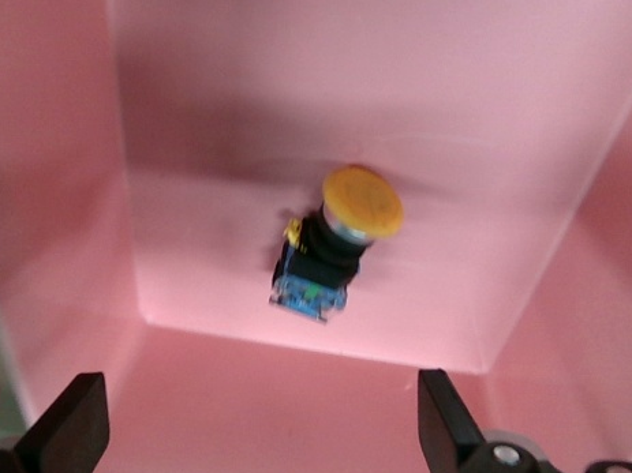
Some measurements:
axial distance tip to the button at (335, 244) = 0.076 m
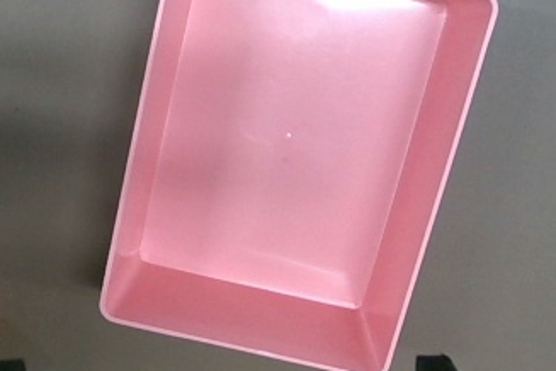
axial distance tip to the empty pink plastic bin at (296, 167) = 0.437 m
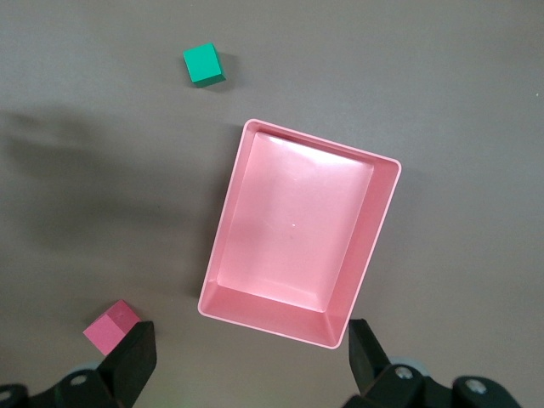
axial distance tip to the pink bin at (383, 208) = 0.338 m
